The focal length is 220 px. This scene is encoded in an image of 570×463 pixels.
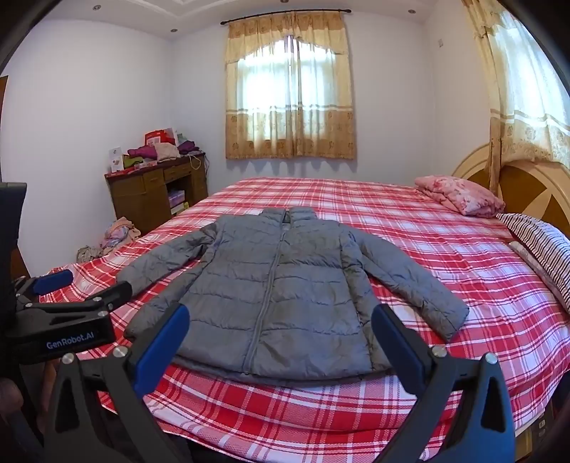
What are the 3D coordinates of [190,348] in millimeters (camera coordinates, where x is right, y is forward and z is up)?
(-124, 276, -152)

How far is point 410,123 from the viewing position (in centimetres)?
170.8

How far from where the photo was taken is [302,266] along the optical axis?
0.461 metres

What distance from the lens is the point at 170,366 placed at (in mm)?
272

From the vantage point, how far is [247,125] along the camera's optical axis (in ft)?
7.044

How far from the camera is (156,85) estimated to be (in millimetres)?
1863

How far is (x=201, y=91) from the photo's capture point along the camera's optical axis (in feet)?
6.846

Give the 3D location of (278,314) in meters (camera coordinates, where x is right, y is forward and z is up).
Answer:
(0.005, 0.337, -0.113)

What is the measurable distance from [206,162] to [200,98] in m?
0.859

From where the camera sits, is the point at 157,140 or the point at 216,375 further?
the point at 157,140

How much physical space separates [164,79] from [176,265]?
9.424 ft

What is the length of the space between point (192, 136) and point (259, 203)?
2059 mm

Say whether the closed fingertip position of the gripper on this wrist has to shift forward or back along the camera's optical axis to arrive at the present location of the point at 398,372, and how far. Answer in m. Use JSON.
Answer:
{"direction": "back", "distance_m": 0.049}

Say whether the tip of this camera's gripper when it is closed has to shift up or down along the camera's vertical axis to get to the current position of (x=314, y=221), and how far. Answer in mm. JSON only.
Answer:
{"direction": "up", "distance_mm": 108}

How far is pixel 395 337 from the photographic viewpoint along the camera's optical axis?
9.0 cm

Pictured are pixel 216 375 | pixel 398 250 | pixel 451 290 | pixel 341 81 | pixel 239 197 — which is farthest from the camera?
pixel 341 81

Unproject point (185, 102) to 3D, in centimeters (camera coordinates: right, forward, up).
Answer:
(-115.1, 217.2, 180.3)

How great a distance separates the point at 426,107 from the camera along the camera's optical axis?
1.558 metres

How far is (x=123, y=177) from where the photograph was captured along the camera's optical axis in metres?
1.548

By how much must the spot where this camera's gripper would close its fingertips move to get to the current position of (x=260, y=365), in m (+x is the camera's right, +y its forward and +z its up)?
(-0.021, 0.131, -0.126)

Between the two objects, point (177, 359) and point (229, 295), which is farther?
point (229, 295)

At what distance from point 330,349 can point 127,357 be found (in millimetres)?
263

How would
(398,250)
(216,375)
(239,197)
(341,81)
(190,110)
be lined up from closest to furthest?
(216,375) < (398,250) < (239,197) < (341,81) < (190,110)

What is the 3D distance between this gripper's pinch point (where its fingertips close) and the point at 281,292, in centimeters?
26.3

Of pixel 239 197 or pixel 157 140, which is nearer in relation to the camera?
pixel 239 197

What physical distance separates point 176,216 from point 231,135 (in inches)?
68.47

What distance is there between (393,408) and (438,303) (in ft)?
0.677
